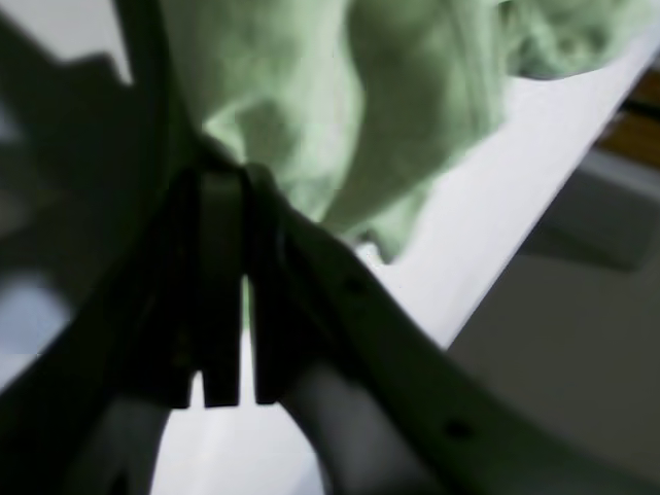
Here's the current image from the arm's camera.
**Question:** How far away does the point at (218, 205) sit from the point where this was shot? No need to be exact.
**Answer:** ~97 millimetres

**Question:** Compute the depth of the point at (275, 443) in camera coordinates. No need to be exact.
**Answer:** ~276 millimetres

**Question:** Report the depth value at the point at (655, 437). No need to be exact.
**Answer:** ~1756 millimetres

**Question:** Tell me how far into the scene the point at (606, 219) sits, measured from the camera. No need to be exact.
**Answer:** ~1988 millimetres

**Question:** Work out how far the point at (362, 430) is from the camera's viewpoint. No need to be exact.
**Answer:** ~70 millimetres

